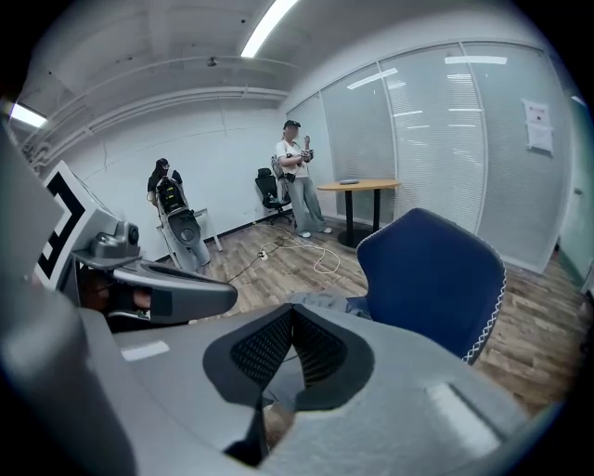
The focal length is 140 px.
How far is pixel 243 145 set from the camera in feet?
8.303

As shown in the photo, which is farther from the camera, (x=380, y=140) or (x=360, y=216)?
(x=360, y=216)

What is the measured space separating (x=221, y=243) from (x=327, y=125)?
9.158 ft

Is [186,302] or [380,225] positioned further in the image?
[380,225]

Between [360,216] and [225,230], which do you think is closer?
[360,216]

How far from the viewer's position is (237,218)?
9.323 ft

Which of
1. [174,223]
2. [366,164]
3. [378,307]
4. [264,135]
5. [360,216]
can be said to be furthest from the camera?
[264,135]

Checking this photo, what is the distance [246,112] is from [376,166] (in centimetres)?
282.2

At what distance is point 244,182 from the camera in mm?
2751

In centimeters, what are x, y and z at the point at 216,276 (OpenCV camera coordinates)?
(-90.8, 49.4, 149.7)

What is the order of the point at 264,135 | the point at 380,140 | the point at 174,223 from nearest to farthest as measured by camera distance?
the point at 174,223, the point at 380,140, the point at 264,135

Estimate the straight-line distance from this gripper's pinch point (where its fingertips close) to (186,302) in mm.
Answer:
74

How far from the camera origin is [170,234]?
1.350 metres

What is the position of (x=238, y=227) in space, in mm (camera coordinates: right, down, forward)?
(-1178, -160, 2902)

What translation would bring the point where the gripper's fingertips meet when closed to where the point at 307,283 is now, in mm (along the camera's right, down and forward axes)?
(134, 382, 1108)

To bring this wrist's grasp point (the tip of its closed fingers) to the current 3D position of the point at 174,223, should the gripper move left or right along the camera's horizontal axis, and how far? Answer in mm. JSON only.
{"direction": "left", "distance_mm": 1297}

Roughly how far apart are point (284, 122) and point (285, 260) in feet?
10.205

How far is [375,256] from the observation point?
1.288 feet

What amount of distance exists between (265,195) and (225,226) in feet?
3.459

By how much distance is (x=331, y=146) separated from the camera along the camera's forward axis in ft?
6.918

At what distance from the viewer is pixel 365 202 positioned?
204.5 centimetres

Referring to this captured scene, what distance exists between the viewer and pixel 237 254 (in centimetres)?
193.0

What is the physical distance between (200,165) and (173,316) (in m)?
3.044

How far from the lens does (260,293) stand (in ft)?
3.870

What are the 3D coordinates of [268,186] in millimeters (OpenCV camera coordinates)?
(-533, -1035, 2880)

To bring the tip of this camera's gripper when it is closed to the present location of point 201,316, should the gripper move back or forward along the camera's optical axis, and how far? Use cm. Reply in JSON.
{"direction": "back", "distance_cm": 2.2}

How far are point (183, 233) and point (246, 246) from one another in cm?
94.5
